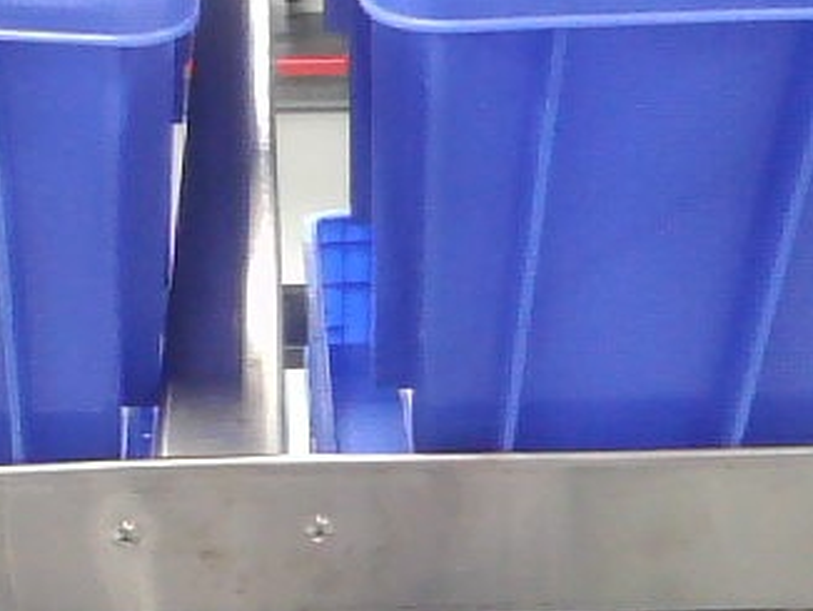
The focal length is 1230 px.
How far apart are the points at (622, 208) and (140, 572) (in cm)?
17.9
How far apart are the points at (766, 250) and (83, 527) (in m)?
0.209
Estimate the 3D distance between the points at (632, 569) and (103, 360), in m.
0.176
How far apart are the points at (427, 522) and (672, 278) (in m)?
0.101
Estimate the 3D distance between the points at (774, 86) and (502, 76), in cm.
7.0
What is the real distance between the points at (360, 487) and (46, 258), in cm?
11.2
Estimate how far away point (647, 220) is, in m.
0.327
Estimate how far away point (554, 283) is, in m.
0.337
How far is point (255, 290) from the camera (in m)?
0.432
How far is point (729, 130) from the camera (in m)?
0.315
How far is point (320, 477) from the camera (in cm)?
35.7
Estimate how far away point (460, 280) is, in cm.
33.6
